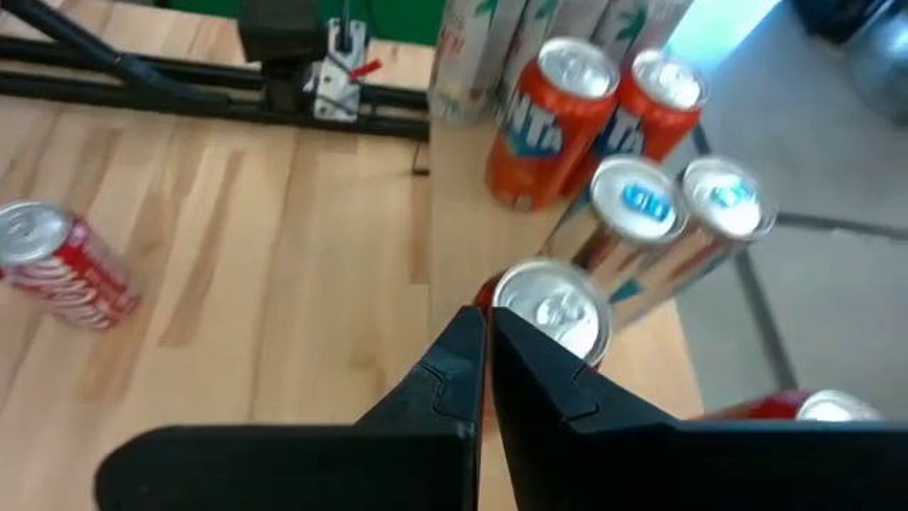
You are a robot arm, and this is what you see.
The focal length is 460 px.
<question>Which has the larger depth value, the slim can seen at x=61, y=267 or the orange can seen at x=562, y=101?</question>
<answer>the slim can</answer>
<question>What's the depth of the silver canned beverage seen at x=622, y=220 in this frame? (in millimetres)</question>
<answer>221 millimetres</answer>
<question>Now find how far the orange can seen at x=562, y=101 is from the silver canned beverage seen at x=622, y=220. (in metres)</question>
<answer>0.099 metres</answer>
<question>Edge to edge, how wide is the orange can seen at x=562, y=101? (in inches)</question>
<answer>2.5 inches</answer>
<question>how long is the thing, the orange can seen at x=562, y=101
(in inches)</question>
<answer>5.0 inches</answer>
